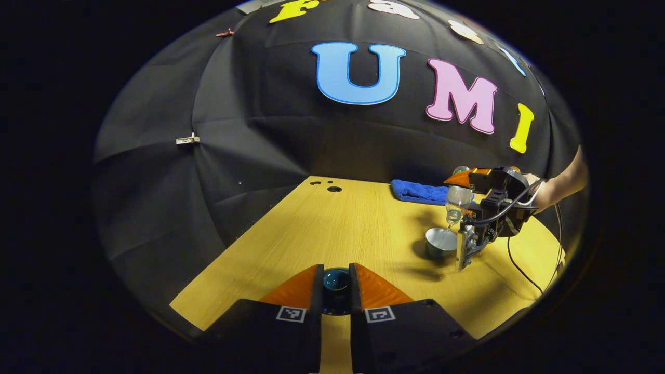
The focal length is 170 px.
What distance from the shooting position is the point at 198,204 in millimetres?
484

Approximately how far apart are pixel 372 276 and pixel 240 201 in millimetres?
701

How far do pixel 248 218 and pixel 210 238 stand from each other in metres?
0.217

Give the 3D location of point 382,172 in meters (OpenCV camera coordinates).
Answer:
(0.196, -0.087, 0.692)

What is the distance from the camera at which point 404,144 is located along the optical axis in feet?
1.945

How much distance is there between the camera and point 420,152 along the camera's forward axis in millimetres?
599

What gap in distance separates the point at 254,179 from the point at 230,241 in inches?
13.56

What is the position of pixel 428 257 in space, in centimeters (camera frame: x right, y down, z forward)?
(18.8, 15.6, 28.2)

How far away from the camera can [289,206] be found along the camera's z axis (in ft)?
1.581

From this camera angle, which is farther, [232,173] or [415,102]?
[232,173]

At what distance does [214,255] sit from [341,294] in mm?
739

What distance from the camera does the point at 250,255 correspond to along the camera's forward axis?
260mm

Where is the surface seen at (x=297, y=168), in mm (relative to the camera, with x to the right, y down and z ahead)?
(-173, -114, 742)

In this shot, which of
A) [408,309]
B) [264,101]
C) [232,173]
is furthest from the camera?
[232,173]

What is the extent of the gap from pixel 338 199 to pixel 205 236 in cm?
57.3

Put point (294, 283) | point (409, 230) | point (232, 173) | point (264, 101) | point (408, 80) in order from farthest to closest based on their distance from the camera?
1. point (232, 173)
2. point (264, 101)
3. point (408, 80)
4. point (409, 230)
5. point (294, 283)

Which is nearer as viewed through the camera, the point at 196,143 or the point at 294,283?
the point at 294,283

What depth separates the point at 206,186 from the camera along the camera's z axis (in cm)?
51.6

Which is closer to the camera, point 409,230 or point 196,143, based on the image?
point 409,230

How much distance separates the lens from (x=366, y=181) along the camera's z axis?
0.753 meters

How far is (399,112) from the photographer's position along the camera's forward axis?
1.718ft

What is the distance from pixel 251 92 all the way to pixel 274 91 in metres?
0.104

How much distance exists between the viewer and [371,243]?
0.338m
